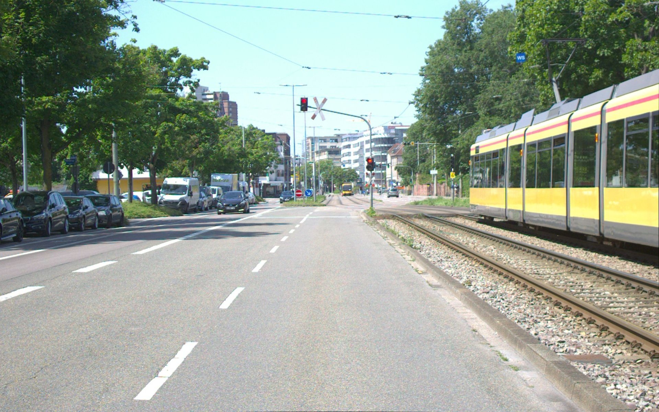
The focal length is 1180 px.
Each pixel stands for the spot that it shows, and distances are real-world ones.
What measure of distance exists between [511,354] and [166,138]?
219 feet

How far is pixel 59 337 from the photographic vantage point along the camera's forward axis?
11.6 m

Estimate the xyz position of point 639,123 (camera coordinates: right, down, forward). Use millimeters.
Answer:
(5605, -1397, 21094)

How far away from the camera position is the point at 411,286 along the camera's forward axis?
17.6 metres

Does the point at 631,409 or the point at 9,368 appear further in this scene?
the point at 9,368

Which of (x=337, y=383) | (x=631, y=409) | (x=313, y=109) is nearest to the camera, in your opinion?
(x=631, y=409)

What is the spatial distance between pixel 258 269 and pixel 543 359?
38.5 feet

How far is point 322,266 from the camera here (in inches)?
845

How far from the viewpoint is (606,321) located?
12639mm

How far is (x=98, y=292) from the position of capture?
16566 mm

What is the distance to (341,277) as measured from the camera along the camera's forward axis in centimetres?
1903

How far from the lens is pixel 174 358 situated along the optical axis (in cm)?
1023

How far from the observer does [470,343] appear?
37.0 feet

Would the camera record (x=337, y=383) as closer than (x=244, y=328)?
Yes

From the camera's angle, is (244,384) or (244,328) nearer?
(244,384)

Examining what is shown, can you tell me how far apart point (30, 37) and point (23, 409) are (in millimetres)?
36562

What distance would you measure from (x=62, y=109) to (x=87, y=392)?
1835 inches

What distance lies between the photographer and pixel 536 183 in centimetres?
3321

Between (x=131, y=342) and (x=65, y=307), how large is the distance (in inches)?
142

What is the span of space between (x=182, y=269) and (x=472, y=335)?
393 inches

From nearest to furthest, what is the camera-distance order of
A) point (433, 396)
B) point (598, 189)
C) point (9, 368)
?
1. point (433, 396)
2. point (9, 368)
3. point (598, 189)

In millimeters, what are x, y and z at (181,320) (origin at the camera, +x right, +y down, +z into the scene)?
(-1632, 1320, 13171)

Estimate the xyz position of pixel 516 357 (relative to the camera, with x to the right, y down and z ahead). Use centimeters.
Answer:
(168, 138, 1046)
